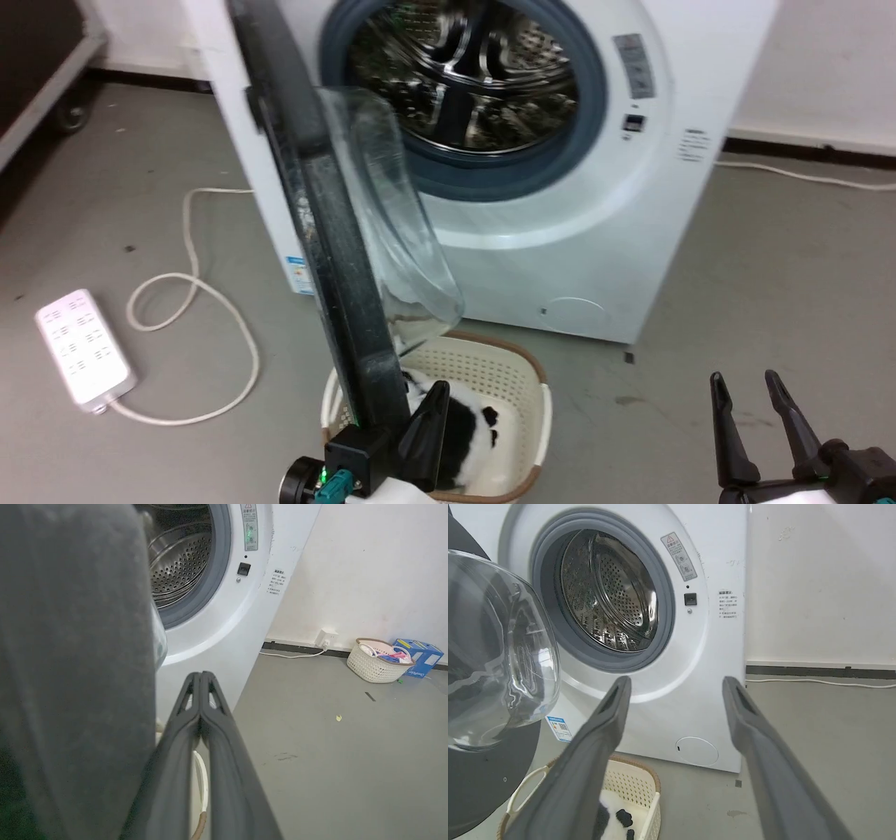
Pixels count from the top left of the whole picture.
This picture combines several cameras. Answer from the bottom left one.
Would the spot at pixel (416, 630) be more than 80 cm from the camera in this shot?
yes
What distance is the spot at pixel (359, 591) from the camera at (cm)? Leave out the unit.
115.1
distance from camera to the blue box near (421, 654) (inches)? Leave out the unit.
53.1
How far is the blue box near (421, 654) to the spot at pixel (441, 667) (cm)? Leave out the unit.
51.6
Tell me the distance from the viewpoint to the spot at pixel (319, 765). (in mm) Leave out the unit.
744
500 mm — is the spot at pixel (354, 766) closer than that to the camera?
no
